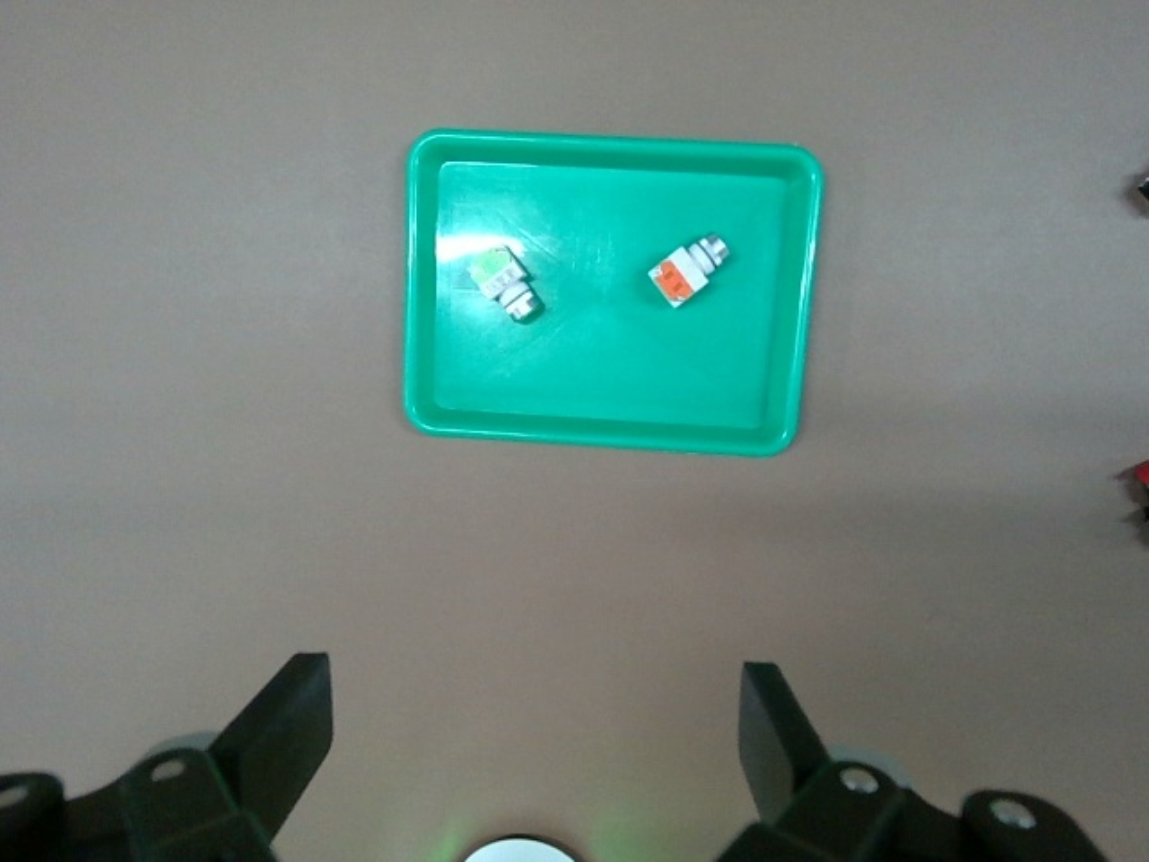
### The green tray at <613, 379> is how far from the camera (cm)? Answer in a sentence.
The camera is separated from the green tray at <613, 379> by 61.3 centimetres.

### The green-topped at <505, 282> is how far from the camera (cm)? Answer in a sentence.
The camera is separated from the green-topped at <505, 282> by 57.5 centimetres.

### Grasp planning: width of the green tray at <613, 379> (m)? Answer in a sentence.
From the image, the width of the green tray at <613, 379> is estimated at 0.339 metres.

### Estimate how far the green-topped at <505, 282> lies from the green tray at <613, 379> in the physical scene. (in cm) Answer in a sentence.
The 3D distance between the green tray at <613, 379> and the green-topped at <505, 282> comes to 12.5 centimetres.

